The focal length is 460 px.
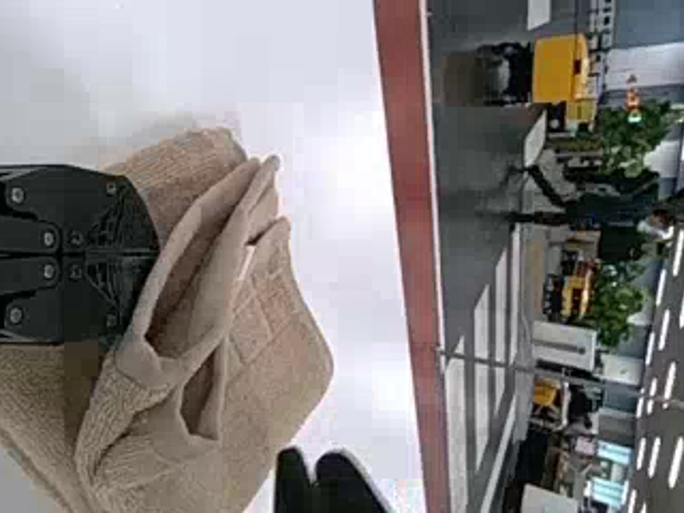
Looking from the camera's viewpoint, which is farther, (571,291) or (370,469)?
(571,291)

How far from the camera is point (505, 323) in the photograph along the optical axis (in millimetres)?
5840

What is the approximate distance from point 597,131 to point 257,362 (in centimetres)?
906.6

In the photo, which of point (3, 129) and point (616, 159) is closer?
point (3, 129)

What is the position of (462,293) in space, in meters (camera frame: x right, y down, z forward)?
(1.042, 0.325, 4.103)

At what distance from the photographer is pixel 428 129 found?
3050 millimetres

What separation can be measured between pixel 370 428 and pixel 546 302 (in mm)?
8745

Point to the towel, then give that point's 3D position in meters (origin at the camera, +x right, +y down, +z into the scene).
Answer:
[276, 353], at (-0.043, 0.064, 0.305)

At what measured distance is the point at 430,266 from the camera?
10.958 ft

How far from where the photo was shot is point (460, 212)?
3.832 m

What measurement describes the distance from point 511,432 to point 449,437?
3490 millimetres

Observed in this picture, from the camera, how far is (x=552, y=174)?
808.5cm

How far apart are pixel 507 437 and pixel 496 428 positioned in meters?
0.938

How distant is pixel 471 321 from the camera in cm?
441.4

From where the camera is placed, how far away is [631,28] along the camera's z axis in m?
11.820

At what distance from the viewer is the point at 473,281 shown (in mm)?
4354

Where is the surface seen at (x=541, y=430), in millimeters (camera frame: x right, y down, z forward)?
(3447, 3022, 8219)

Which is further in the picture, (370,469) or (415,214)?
(415,214)
